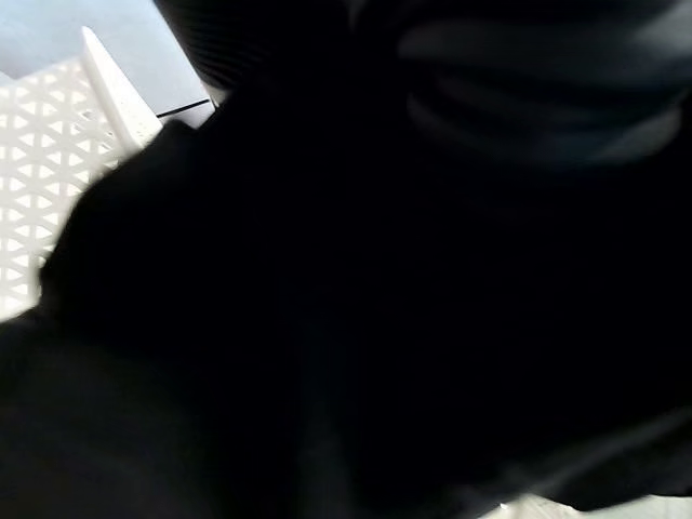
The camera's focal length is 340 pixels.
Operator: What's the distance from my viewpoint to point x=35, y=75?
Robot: 20.4 cm.
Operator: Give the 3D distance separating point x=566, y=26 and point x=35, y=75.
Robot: 28.9 cm.
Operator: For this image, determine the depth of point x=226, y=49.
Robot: 8.2 cm.
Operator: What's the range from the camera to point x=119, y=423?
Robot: 8.6 cm.
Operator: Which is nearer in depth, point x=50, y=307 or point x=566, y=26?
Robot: Point x=566, y=26.
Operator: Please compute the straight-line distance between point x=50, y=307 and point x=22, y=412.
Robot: 3.0 cm.
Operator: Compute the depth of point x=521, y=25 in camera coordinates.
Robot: 4.8 cm.
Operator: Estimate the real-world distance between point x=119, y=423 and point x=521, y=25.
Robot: 11.6 cm.
